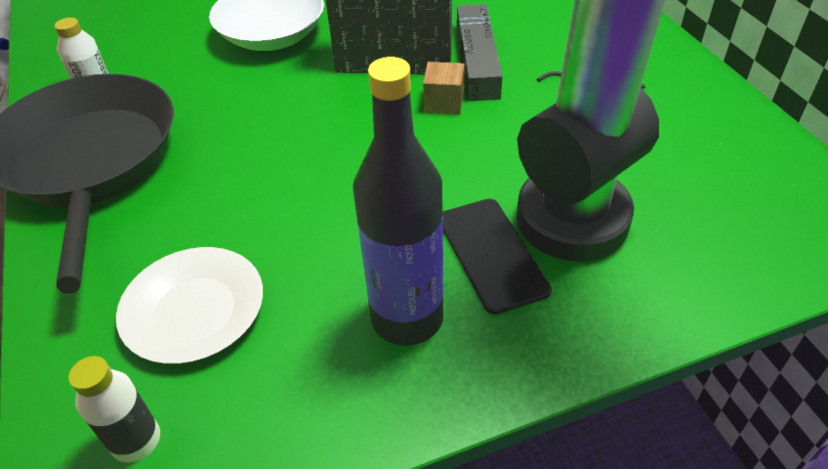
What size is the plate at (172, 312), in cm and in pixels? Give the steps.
True size ≈ 14.7 cm
Edges: (122, 338), (255, 272)
Size in the image = √((255 - 122)² + (338 - 272)²) = 148 px
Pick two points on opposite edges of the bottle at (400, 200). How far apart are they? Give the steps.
True size ≈ 7.2 cm
Edges: (355, 202), (442, 200)
Size in the image = √((442 - 355)² + (202 - 200)²) = 87 px
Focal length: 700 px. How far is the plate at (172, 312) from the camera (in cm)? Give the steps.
Distance from the camera = focal length · true size / size in the image = 700 · 14.7 / 148 = 69.5 cm
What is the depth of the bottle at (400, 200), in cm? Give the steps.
Distance from the camera = focal length · true size / size in the image = 700 · 7.2 / 87 = 57.9 cm
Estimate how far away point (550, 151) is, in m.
0.698
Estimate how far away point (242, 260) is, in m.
0.769
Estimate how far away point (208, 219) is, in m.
0.839
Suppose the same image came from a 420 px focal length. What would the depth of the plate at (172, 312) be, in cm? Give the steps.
Distance from the camera = focal length · true size / size in the image = 420 · 14.7 / 148 = 41.7 cm
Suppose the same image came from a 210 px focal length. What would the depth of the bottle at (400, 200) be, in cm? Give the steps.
Distance from the camera = focal length · true size / size in the image = 210 · 7.2 / 87 = 17.4 cm
